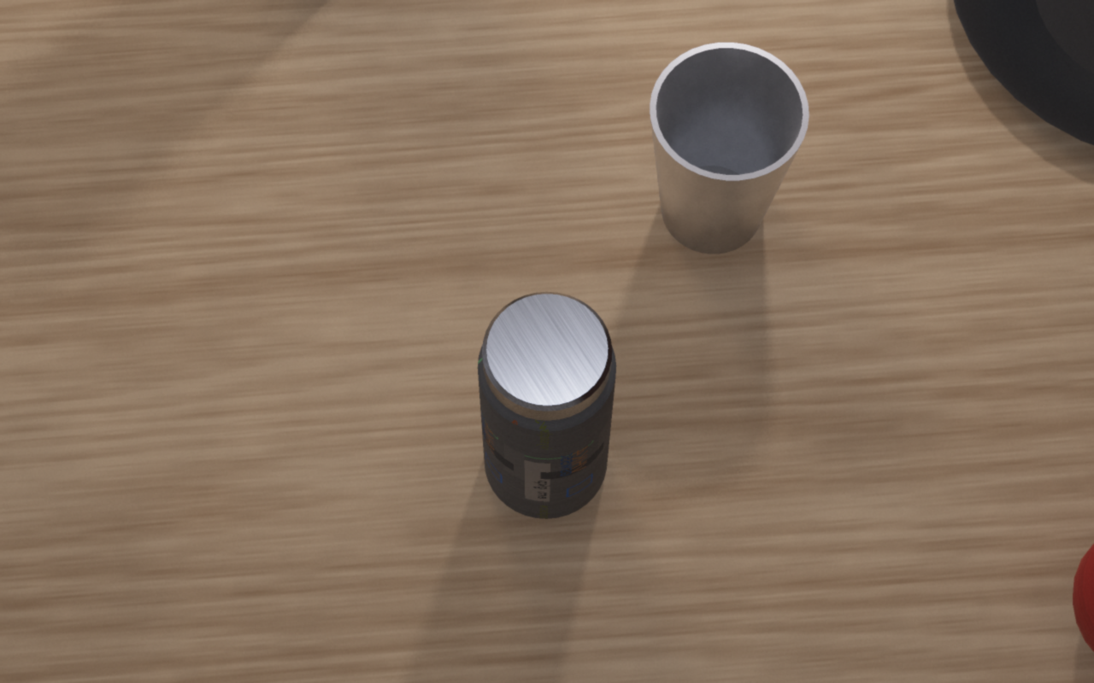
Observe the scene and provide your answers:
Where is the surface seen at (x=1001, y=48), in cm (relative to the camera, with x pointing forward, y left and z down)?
(106.4, -24.8, -16.1)

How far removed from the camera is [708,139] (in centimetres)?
102.5

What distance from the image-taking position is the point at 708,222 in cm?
98.5

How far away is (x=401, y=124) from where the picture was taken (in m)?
1.059

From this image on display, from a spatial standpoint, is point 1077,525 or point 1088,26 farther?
point 1088,26

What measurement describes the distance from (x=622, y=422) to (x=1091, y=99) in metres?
0.316

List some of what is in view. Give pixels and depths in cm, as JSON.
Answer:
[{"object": "jar", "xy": [546, 404], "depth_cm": 83.6}]

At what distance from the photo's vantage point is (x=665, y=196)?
0.994 m

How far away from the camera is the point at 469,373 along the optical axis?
1000 millimetres

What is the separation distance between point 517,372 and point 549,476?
0.272ft

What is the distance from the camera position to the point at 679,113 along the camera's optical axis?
99.2 centimetres

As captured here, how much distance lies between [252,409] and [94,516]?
9.5cm

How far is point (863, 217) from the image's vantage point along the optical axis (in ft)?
3.405

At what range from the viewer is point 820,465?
981mm

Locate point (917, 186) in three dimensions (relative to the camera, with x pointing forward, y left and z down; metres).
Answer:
(1.045, -0.199, -0.083)

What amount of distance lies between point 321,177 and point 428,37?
0.104m

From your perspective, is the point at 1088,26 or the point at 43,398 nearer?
the point at 43,398

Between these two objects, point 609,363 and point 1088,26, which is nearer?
point 609,363
